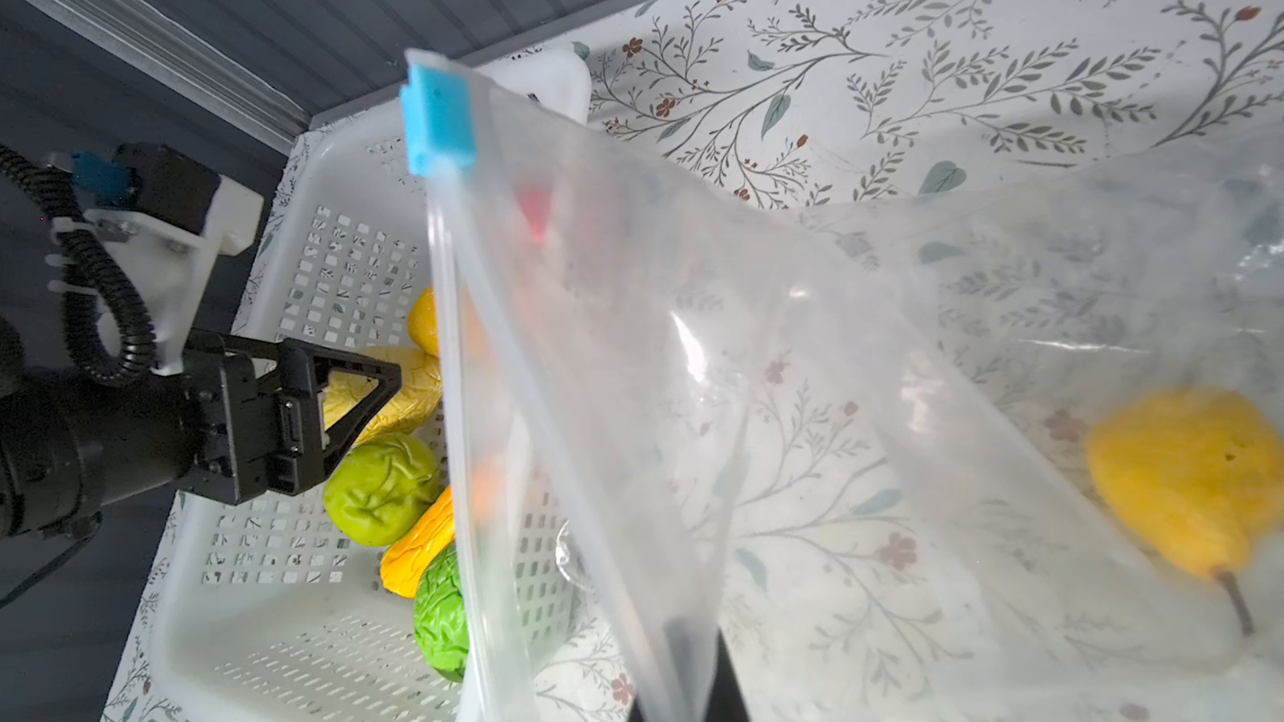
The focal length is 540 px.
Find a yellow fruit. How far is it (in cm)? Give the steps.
Location: (1195, 476)
Edge pixels: (1155, 547), (1267, 422)
Size in pixels = sqrt((1267 - 1155)^2 + (547 - 422)^2) = 168 px
Actual size: about 6.0 cm
Depth = focal length * actual size / size in pixels = 540 * 6.0 / 168 = 19.3 cm
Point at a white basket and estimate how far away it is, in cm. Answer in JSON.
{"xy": [289, 664], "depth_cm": 32.7}
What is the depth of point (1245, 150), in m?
0.239
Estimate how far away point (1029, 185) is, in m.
0.275
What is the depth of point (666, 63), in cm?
41.7
